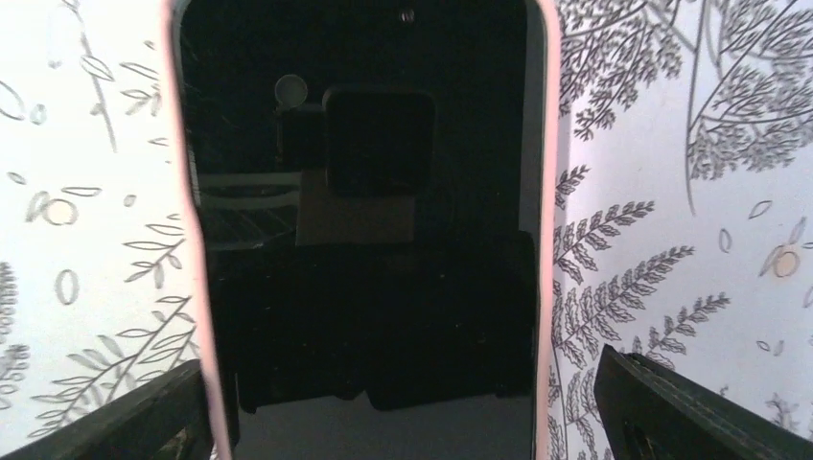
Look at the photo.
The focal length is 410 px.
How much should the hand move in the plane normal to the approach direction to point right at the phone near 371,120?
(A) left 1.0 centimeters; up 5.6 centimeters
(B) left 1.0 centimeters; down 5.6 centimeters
A
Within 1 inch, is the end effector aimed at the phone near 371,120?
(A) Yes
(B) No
B
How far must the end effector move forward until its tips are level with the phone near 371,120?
1.8 centimeters
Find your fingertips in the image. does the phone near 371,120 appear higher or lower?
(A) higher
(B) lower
A
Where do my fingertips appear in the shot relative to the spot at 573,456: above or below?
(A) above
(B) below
A
